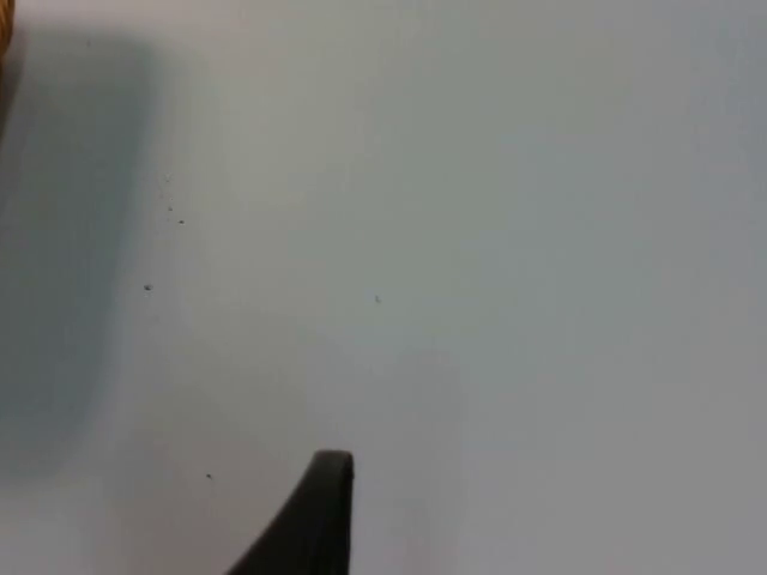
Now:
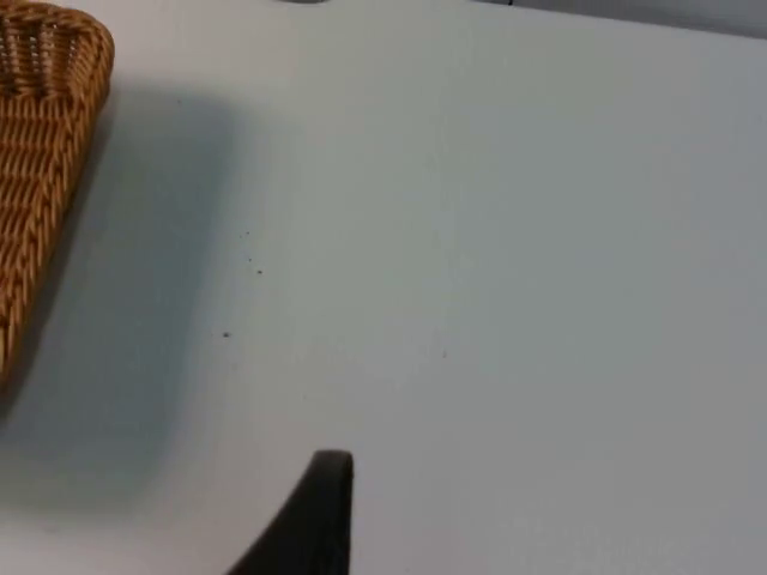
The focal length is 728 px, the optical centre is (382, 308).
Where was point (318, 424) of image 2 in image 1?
[246, 377]
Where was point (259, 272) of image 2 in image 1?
[180, 222]
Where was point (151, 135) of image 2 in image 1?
[62, 78]
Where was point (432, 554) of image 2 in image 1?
[364, 501]
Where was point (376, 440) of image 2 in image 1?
[307, 390]
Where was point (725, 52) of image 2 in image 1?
out of view
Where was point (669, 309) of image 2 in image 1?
[602, 250]
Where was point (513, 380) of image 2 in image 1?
[446, 325]
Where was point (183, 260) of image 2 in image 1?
[100, 210]
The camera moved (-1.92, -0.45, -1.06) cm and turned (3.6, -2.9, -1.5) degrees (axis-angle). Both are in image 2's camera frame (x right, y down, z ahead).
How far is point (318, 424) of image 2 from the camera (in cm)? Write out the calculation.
Match in image 1: (246, 377)
Lens distortion: small
Without the rotation = (246, 377) rotated by (-3.6, 2.9, 1.5) degrees = (281, 420)
Shift in x = 281 − 318 = -37 px
Pixels from centre = 281 − 382 = -101 px
Depth = (focal length × move right − pixels from centre × move ahead) ÷ shift = (728 × (-1.92) − (-101) × (-1.06)) ÷ (-37) = (-1397.76 − 107.06) ÷ (-37) = -1504.82 ÷ (-37) = 40.7 cm
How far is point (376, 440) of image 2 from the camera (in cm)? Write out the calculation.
Match in image 1: (307, 390)
Lens distortion: small
Without the rotation = (307, 390) rotated by (-3.6, 2.9, 1.5) degrees = (341, 435)
Shift in x = 341 − 376 = -35 px
Pixels from centre = 341 − 382 = -41 px
Depth = (focal length × move right − pixels from centre × move ahead) ÷ shift = (728 × (-1.92) − (-41) × (-1.06)) ÷ (-35) = (-1397.76 − 43.46) ÷ (-35) = -1441.22 ÷ (-35) = 41.2 cm
